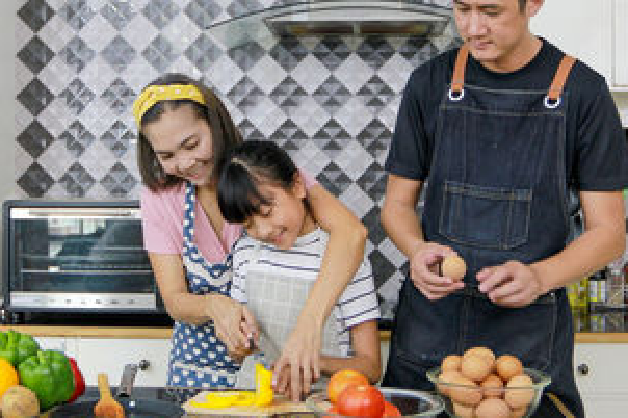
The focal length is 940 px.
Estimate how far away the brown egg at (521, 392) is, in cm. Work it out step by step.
Edges: (519, 374), (519, 407)
Actual size ≈ 4.4 cm
Size in pixels = 407 − 374 = 33 px
Distance = focal length × actual size / size in pixels = 940 × 4.4 / 33 = 125.3 cm
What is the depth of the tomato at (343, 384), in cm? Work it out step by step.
Edges: (327, 398), (367, 378)
Actual size ≈ 5.8 cm
Size in pixels = √((367 − 327)² + (398 − 378)²) = 45 px
Distance = focal length × actual size / size in pixels = 940 × 5.8 / 45 = 121.2 cm
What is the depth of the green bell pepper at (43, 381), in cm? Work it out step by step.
Edges: (38, 351), (58, 405)
Actual size ≈ 8.3 cm
Size in pixels = √((58 − 38)² + (405 − 351)²) = 58 px
Distance = focal length × actual size / size in pixels = 940 × 8.3 / 58 = 134.5 cm
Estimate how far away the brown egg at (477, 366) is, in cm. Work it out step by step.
Edges: (459, 366), (495, 366)
Actual size ≈ 4.8 cm
Size in pixels = 495 − 459 = 36 px
Distance = focal length × actual size / size in pixels = 940 × 4.8 / 36 = 125.3 cm
